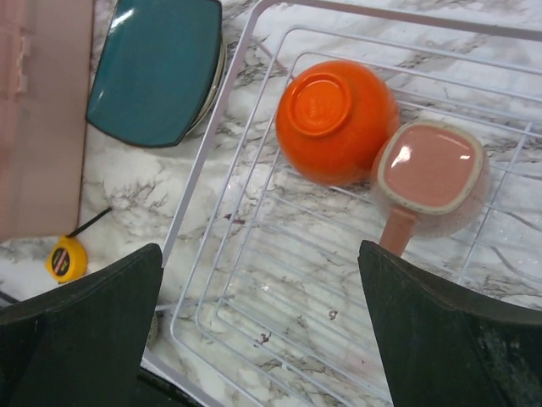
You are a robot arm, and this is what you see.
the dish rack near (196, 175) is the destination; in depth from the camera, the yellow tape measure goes closer
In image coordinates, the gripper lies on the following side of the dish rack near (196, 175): right.
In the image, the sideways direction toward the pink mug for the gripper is right.
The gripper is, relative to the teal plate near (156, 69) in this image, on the right.
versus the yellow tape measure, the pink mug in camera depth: closer
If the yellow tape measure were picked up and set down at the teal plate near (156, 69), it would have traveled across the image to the right.
